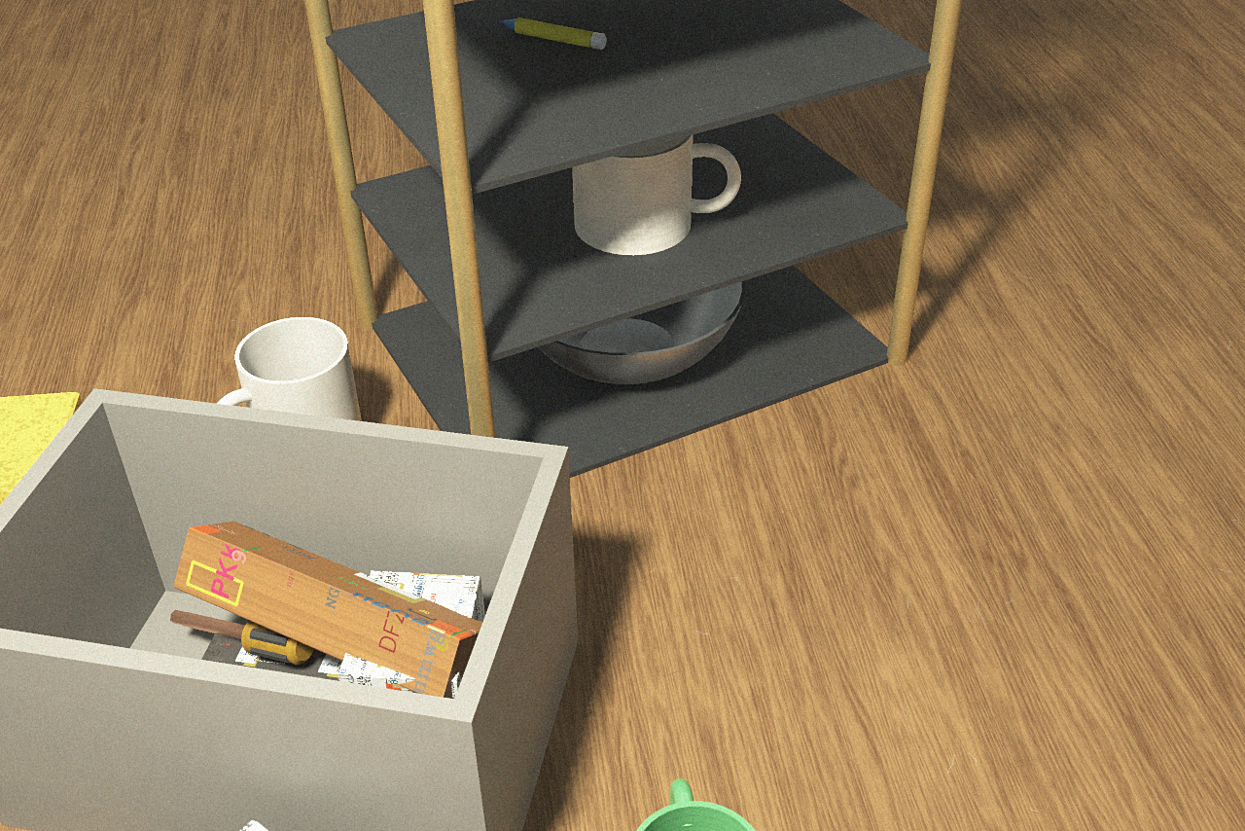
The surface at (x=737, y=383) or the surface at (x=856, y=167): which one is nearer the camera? The surface at (x=737, y=383), I think.
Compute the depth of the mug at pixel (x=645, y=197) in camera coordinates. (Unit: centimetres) 96.6 cm or so.
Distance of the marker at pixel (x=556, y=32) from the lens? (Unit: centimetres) The marker at pixel (x=556, y=32) sits about 97.2 cm away.
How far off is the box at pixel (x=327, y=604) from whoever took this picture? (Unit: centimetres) Estimated at 77.5 cm.
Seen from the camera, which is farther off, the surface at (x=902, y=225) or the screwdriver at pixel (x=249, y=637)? I'd go with the surface at (x=902, y=225).
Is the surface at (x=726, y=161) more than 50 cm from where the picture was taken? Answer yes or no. Yes
